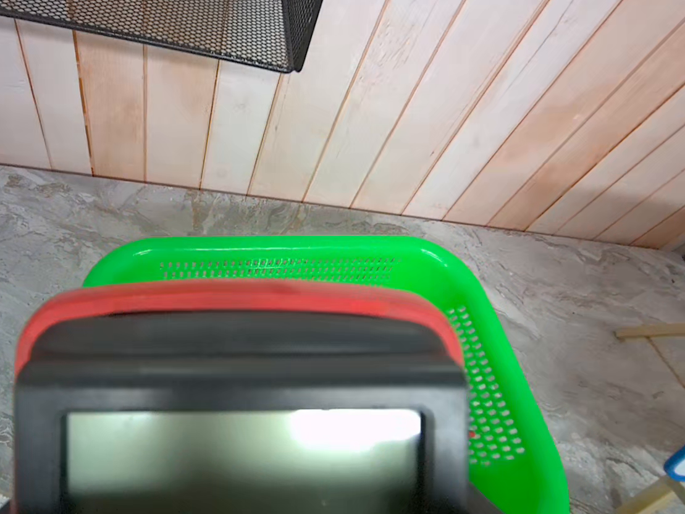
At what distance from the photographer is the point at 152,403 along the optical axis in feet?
0.195

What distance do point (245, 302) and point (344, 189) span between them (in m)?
0.505

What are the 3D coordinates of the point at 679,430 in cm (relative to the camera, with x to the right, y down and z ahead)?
(37.3, 18.9, 58.6)

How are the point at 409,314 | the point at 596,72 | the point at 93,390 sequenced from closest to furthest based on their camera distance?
1. the point at 93,390
2. the point at 409,314
3. the point at 596,72

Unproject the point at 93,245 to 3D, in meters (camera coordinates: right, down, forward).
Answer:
(-0.271, -0.012, 0.403)

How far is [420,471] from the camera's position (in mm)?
72

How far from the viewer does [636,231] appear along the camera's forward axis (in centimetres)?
74.9

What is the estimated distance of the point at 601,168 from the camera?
625 millimetres

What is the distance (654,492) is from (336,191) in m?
0.423

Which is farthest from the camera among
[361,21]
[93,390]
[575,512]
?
[575,512]

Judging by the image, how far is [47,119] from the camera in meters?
0.394

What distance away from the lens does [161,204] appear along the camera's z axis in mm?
460

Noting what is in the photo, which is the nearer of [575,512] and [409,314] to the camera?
[409,314]

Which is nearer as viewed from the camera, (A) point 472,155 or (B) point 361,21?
(B) point 361,21

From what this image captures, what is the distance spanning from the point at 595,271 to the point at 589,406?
8.05 inches

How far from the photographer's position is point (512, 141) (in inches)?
22.03

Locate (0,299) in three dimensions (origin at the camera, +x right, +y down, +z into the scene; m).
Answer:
(-0.332, 0.039, 0.338)

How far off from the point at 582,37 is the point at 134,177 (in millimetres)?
489

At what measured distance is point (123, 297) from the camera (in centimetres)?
6.5

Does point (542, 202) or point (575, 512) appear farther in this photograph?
point (542, 202)

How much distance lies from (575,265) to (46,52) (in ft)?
2.317

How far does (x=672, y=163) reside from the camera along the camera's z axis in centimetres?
63.9

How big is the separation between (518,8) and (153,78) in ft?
1.136
